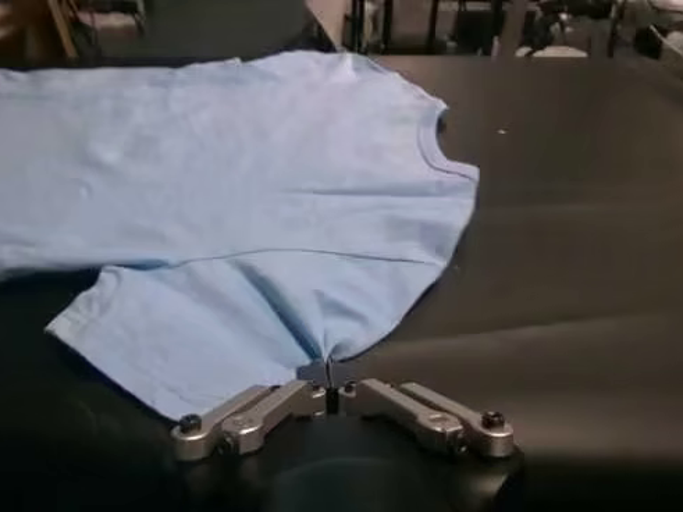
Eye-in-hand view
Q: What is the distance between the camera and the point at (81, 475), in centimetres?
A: 21.0
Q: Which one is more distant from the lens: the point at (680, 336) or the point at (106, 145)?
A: point at (106, 145)
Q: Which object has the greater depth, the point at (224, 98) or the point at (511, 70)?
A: point at (511, 70)
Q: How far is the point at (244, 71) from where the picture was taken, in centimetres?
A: 49.4
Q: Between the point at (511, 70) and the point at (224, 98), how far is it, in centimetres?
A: 33.1
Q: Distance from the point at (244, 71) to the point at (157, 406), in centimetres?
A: 38.5
